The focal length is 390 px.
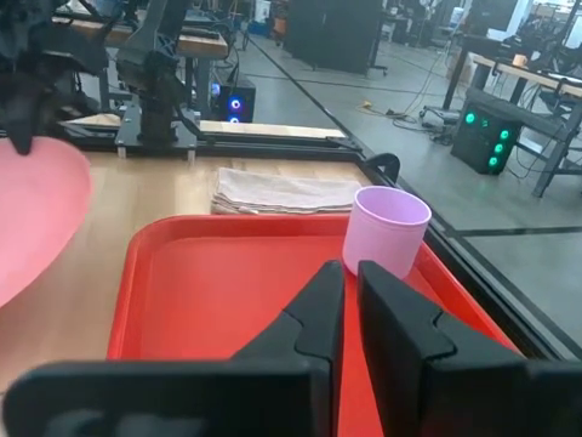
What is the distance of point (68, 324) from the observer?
34.4cm

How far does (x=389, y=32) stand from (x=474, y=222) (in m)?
3.651

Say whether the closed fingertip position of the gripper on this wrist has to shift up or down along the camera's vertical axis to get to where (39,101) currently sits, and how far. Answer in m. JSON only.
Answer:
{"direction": "up", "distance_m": 0.141}

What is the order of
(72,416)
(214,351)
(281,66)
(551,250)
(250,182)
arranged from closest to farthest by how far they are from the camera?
1. (72,416)
2. (214,351)
3. (250,182)
4. (551,250)
5. (281,66)

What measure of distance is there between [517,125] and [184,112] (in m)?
3.149

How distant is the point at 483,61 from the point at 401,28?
2174mm

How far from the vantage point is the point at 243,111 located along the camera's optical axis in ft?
8.869

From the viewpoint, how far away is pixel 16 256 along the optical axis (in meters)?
0.356

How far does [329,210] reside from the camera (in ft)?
1.825

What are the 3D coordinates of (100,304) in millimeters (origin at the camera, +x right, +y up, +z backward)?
(-173, -78, -368)

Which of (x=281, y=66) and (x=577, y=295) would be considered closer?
(x=577, y=295)

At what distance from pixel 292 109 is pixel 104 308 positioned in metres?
3.509

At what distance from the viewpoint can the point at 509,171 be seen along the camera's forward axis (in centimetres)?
331.3

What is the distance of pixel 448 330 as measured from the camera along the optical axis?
0.064m

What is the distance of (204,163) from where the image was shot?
2.165ft

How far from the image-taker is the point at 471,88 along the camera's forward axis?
134.66 inches

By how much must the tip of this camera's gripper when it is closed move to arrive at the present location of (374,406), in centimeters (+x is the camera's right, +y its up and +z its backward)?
(4.8, -13.1, -20.0)

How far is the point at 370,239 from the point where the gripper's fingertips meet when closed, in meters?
0.315

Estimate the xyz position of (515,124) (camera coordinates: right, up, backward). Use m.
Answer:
(1.809, 0.757, -3.040)

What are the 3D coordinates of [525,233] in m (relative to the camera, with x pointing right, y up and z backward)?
(1.495, -0.096, -2.408)

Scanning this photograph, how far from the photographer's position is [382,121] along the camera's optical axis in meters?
4.022

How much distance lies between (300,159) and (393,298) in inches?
25.85

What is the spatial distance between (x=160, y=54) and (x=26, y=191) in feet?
0.954

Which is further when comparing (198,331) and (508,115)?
(508,115)

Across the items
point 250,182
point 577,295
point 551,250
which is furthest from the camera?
point 551,250

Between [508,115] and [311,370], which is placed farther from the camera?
[508,115]

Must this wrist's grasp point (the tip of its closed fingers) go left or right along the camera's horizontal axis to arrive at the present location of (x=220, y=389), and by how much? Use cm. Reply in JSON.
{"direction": "left", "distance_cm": 2.4}
